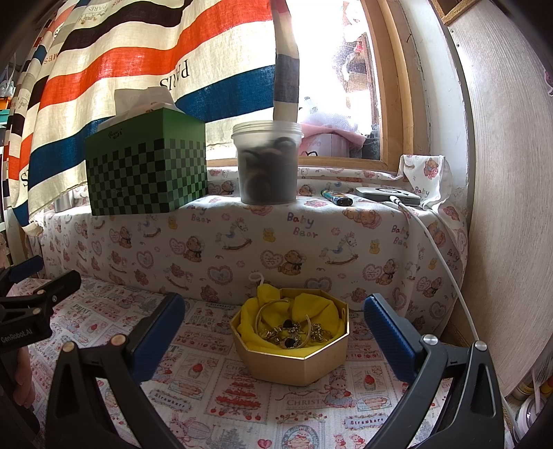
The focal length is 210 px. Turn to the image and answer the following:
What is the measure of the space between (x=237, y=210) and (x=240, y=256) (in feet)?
0.194

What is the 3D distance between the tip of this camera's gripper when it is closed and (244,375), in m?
0.115

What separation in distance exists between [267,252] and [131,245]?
0.220 meters

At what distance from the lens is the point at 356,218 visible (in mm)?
233

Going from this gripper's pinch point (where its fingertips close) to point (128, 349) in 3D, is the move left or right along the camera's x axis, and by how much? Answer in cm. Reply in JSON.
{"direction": "left", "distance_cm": 5.5}

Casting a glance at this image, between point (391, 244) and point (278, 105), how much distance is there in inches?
8.93

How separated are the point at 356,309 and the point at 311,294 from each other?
0.081 m

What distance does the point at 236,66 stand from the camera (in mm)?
225

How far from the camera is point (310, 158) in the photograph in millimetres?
378

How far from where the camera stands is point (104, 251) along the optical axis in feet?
0.955

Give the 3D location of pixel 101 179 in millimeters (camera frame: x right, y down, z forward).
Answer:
(-257, -79, 227)

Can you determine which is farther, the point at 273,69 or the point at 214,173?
the point at 214,173

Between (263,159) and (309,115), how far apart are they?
233mm

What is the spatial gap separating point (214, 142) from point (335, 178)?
0.693 feet

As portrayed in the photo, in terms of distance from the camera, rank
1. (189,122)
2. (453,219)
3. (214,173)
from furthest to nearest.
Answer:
(214,173), (189,122), (453,219)

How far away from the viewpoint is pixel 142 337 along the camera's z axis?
2.45 inches

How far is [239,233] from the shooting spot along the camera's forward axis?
25.9 centimetres

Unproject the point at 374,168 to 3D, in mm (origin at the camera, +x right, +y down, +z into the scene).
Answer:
(189, -123, 359)

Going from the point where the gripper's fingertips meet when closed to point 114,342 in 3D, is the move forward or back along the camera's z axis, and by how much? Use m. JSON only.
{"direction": "back", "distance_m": 0.074}

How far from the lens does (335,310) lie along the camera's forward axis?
21.8cm

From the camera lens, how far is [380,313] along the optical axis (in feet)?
0.277

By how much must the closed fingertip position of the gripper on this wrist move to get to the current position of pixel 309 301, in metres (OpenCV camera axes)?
(0.039, 0.043, 0.107)

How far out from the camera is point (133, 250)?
0.284 meters

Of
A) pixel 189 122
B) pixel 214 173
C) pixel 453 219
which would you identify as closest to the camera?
pixel 453 219

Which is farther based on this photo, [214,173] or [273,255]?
[214,173]

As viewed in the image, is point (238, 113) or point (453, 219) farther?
point (238, 113)

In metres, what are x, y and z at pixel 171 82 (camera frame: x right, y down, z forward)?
(-0.205, -0.298, 0.302)
